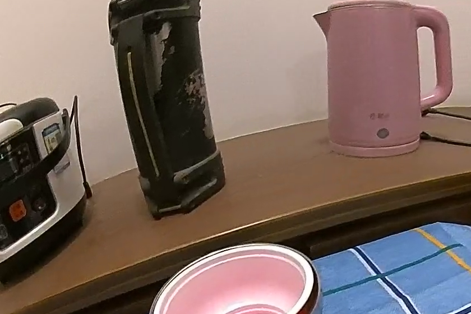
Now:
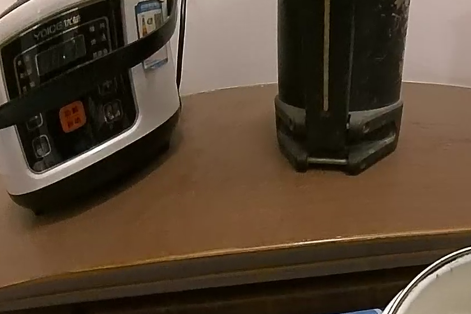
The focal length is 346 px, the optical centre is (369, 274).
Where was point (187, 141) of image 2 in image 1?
[94, 216]
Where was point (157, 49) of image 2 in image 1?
[61, 157]
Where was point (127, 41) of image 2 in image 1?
[41, 157]
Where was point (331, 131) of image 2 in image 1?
[166, 188]
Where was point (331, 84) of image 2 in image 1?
[157, 159]
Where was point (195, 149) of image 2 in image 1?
[99, 221]
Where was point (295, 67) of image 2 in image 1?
[138, 152]
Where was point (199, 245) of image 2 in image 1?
[96, 274]
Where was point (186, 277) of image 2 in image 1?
[92, 294]
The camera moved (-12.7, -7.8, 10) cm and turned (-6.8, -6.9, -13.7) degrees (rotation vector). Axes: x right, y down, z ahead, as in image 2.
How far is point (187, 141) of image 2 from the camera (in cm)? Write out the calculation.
In image 1: (94, 216)
Lens distortion: too large to triangulate
Estimated depth ≈ 30.5 cm
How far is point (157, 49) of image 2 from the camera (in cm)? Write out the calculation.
In image 1: (61, 157)
Lens distortion: too large to triangulate
Estimated depth ≈ 19.6 cm
